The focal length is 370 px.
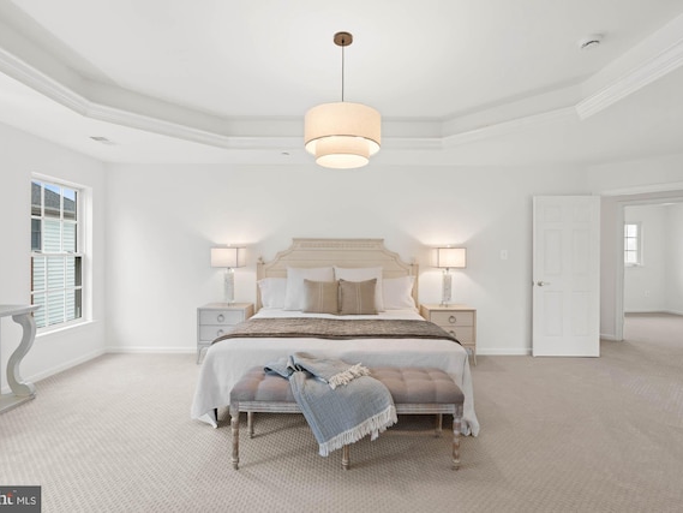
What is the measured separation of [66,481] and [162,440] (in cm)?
56

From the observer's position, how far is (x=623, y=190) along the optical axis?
4634 millimetres

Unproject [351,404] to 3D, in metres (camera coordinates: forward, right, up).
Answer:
(2.17, 0.06, -0.86)

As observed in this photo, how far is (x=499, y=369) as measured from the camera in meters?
4.10

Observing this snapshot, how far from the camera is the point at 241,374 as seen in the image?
2.73 meters

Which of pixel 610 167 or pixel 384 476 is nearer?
pixel 384 476

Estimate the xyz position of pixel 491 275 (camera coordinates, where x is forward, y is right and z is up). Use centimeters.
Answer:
(476, 193, -25)

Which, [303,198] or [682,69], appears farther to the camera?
[303,198]

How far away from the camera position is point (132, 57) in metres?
2.70

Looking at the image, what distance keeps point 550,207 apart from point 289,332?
363 centimetres

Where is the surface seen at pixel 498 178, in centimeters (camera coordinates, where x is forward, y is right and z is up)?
(474, 201, 100)

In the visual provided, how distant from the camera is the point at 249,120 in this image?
157 inches

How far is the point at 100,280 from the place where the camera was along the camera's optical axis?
4.60 meters

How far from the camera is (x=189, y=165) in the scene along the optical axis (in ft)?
15.5

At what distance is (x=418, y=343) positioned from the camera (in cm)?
287

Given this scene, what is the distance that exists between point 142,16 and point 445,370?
3038 mm

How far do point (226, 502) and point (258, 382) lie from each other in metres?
0.64

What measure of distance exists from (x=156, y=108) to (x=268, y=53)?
1.48 metres

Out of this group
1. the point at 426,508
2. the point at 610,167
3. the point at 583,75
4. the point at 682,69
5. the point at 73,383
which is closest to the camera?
the point at 426,508

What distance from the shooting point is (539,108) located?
328cm

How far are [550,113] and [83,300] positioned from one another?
5.36 m

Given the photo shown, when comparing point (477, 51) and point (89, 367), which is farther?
point (89, 367)

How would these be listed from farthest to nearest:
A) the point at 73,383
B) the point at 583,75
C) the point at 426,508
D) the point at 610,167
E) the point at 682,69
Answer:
1. the point at 610,167
2. the point at 73,383
3. the point at 583,75
4. the point at 682,69
5. the point at 426,508
